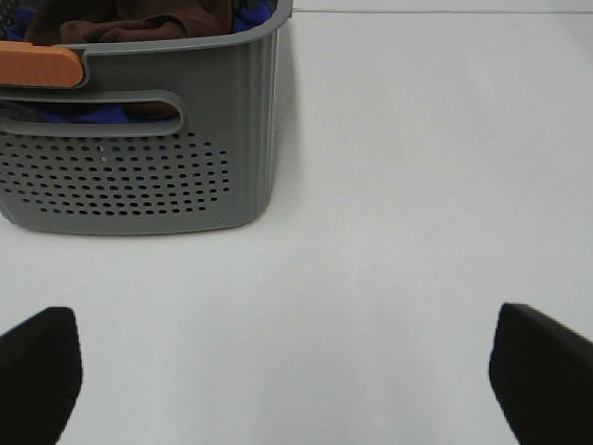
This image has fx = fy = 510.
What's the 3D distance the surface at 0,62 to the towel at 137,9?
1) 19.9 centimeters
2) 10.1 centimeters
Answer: 1
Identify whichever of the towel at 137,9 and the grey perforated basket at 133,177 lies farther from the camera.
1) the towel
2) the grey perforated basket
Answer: 1
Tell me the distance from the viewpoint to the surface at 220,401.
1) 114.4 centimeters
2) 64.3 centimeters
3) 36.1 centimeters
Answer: 3
